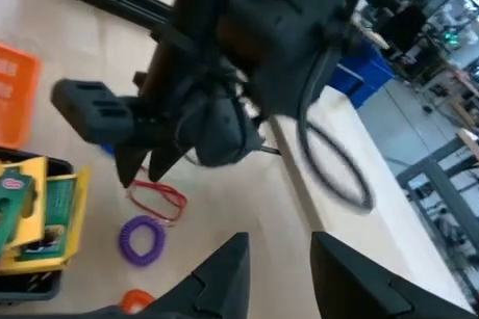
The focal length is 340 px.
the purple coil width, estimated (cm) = 4
